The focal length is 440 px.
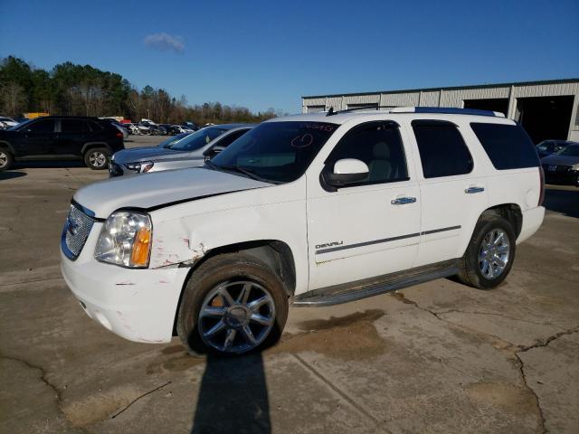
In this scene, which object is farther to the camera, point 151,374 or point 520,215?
point 520,215

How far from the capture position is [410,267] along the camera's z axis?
4.08m

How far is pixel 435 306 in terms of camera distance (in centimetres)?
439

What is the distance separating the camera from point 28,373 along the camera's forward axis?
9.98 feet

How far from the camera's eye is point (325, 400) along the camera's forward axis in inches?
111

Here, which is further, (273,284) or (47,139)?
(47,139)

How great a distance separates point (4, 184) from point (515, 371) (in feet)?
40.5

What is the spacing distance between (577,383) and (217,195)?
287 cm

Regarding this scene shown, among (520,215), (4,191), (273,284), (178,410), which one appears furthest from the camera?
(4,191)

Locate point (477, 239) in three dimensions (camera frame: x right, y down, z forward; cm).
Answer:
(193, 23, 451)

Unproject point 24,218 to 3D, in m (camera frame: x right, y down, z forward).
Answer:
(-4.60, 0.02, 7.60)

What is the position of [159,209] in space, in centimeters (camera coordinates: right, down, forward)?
(-86, -5, 290)

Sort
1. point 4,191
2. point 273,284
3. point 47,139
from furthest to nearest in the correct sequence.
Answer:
1. point 47,139
2. point 4,191
3. point 273,284

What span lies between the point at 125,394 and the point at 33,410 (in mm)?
520

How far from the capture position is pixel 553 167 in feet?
50.3

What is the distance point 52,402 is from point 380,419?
2.04m

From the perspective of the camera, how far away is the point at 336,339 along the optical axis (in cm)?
364

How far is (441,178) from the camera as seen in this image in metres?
4.14

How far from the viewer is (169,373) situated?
3090 mm

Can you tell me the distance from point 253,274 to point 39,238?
4.64m

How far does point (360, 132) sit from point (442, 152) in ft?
3.24

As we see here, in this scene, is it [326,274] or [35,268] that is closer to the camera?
[326,274]

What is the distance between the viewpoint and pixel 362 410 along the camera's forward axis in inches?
107
